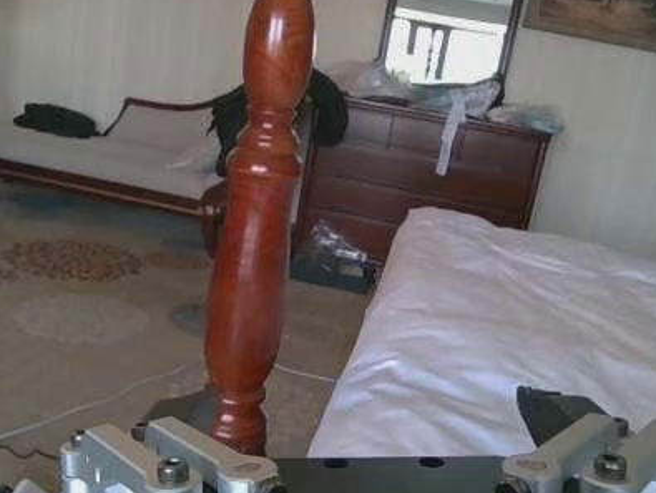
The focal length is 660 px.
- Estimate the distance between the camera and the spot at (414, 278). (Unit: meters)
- About 1.15 m.
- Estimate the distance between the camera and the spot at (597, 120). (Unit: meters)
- About 3.56 m.
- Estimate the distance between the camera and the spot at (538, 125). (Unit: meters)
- About 3.15 m.
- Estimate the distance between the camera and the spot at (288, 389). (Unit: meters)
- About 2.08 m.
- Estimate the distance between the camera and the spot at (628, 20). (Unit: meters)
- About 3.42 m.
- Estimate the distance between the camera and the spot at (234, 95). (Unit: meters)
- About 3.14 m.
